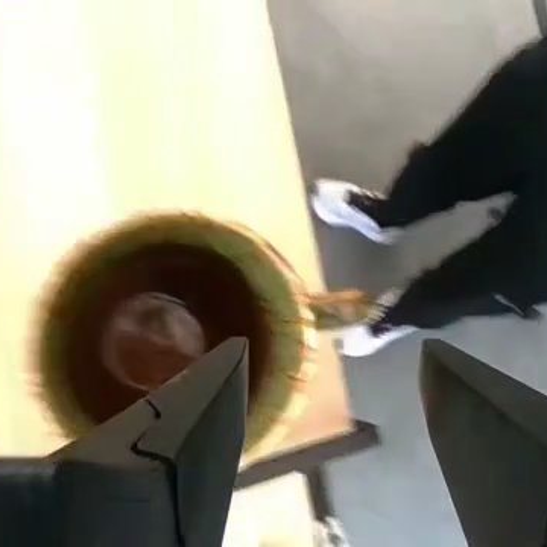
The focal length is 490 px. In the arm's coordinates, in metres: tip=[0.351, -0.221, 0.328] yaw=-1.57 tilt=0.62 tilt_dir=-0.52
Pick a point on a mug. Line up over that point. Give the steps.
Mug: at (170, 338)
Going straight down, the gripper lands at: (178, 365)
Offset right in the image ≈ -0.022 m
Offset up in the image ≈ 0.014 m
Image right, in the arm's axes = (cos(yaw), sin(yaw)) = (cos(-1.57), sin(-1.57)) = (0.001, -1.000)
Image up, in the arm's axes = (-sin(yaw), cos(yaw)) = (1.000, 0.001)
Move = offset right × image right + offset up × image up = -0.022 × (0.001, -1.000) + 0.014 × (1.000, 0.001) = (0.014, 0.022) m
Goal = tip + move = (0.351, -0.221) + (0.014, 0.022) = (0.365, -0.199) m
Length of the move = √(0.014² + 0.022²) = 0.026 m
Lined up before the move (within 0.02 m)? 0.026 ≥ 0.02, so no
